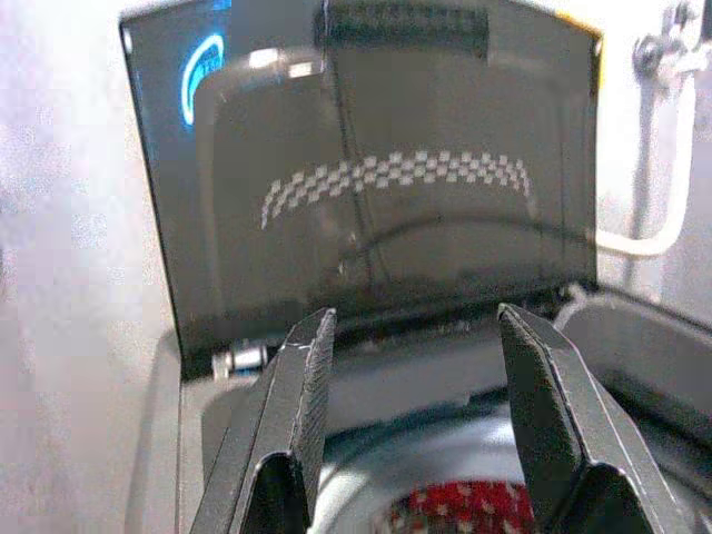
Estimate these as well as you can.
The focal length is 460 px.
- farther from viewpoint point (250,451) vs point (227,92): Point (227,92).
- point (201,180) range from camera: 34.7 cm.
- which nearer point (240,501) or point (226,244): Point (240,501).
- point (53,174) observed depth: 45.3 cm.
